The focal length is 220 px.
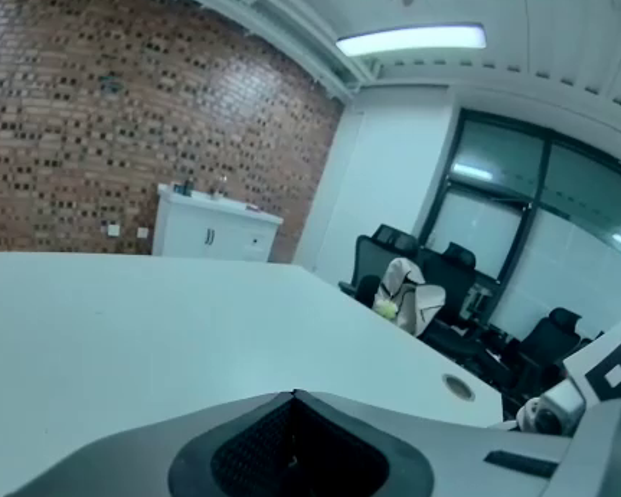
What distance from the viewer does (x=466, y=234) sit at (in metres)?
2.010

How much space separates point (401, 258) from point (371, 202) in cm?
120.8

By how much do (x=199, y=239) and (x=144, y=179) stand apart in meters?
0.706

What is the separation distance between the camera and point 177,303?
0.266 meters

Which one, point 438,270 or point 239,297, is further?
point 438,270

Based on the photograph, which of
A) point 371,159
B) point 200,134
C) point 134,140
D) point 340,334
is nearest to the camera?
point 340,334

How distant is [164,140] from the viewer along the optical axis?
4.865 feet

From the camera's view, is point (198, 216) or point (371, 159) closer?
point (198, 216)

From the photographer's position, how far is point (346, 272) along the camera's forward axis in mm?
2406

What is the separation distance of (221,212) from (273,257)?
1.217 m

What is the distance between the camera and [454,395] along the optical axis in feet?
0.876

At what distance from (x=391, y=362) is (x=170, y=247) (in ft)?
5.119

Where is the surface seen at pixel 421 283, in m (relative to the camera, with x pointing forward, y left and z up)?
(1.222, -0.657, -0.189)

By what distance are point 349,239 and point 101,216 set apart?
2.344 metres

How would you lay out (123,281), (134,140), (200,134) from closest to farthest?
(123,281) < (134,140) < (200,134)

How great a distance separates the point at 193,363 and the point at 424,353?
1.315 ft

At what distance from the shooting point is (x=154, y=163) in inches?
58.45

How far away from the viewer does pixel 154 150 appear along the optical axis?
4.768ft

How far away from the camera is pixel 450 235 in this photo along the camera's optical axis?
211.1 cm

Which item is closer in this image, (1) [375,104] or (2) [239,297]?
(2) [239,297]

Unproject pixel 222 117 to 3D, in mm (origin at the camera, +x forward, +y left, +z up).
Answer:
(1751, 747, 1190)

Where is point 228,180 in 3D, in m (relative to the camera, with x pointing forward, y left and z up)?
(1.996, 0.770, 0.666)

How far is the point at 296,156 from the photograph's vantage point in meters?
2.455
